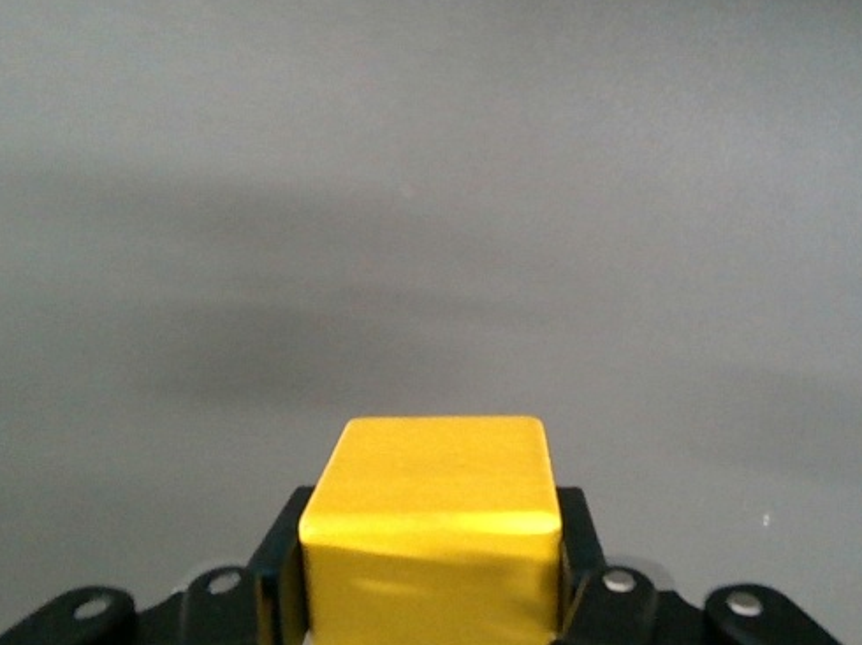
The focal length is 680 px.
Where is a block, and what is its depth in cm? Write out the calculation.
Location: (430, 543)
Endpoints: (303, 563), (562, 563)
Apparent span = 562 - 303 = 259 px
Actual span ≈ 4.9 cm
Depth = focal length · actual span / apparent span = 680 · 4.9 / 259 = 12.9 cm
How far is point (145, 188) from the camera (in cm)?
37.3
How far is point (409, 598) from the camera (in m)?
0.128
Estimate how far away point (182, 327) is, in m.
0.396
